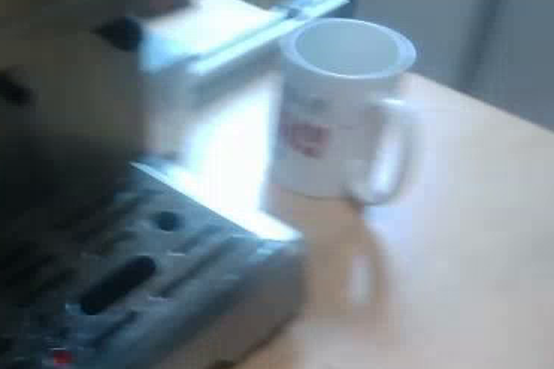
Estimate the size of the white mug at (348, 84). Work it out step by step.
True span ≈ 11.8 cm
Endpoints: (341, 196), (353, 20)
Apparent span = √((353 − 341)² + (196 − 20)²) = 176 px
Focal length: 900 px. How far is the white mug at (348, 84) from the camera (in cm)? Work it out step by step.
Depth = focal length × true span / apparent span = 900 × 11.8 / 176 = 60.3 cm
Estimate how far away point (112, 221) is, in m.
0.503
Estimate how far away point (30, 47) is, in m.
0.293
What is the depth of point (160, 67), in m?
0.590
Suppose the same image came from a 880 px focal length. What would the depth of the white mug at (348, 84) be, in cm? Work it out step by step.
Depth = focal length × true span / apparent span = 880 × 11.8 / 176 = 59.0 cm
